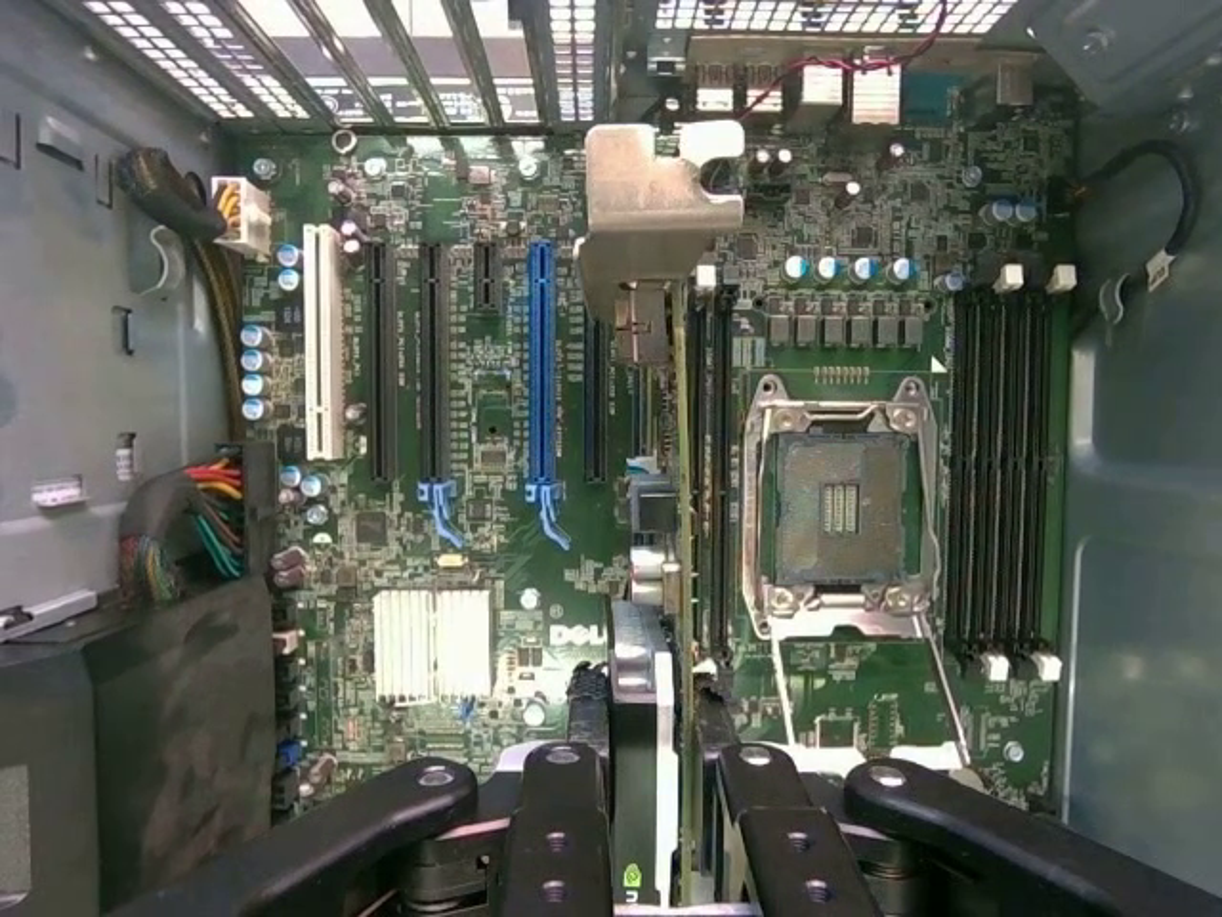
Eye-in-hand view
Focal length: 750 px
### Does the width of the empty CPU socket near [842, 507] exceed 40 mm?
Yes

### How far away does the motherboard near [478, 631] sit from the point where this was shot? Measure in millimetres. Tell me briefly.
Somewhere near 291 mm.

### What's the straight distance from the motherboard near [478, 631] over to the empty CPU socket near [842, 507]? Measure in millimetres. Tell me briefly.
Around 150 mm.

